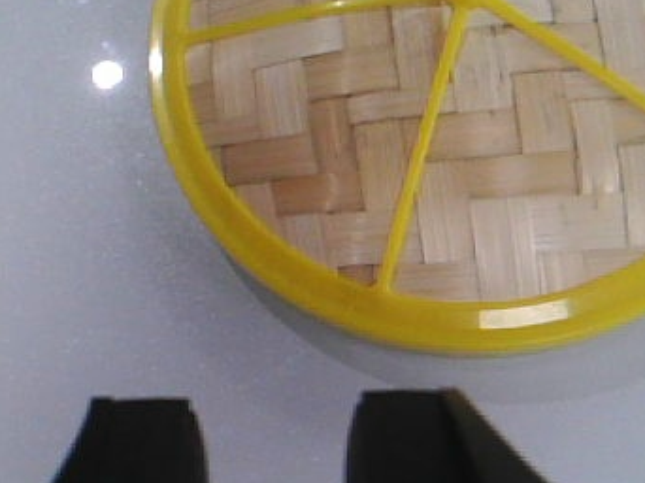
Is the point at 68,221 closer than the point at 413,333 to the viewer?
No

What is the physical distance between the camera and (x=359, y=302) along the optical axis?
0.29 meters

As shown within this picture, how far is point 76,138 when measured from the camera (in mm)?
339

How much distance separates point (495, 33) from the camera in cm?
29.4

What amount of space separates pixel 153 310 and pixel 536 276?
12.7cm

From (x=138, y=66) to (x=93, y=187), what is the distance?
0.165 ft

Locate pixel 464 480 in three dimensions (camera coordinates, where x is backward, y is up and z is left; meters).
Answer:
(-0.095, -0.024, -0.014)

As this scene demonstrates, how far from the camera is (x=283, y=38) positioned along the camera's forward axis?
12.13 inches

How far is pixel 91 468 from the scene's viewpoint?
3.69 inches

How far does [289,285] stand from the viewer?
0.975 ft

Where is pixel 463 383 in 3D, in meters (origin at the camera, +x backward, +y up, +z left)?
(-0.301, -0.045, -0.044)

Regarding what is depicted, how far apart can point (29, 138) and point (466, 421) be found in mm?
272

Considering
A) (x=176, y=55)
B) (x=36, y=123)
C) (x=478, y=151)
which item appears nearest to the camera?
(x=478, y=151)

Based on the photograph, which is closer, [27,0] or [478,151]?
[478,151]

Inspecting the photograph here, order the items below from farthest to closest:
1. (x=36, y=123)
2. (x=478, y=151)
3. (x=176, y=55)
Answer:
1. (x=36, y=123)
2. (x=176, y=55)
3. (x=478, y=151)

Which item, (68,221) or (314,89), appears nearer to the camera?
(314,89)

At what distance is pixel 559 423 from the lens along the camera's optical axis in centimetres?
29.6

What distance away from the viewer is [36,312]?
0.32m

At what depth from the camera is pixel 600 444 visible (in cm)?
29.3

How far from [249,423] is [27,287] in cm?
9.3

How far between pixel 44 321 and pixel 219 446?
0.249 ft

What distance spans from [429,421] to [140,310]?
0.22 metres

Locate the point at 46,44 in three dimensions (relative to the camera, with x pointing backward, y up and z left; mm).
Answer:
(-351, 76, 107)
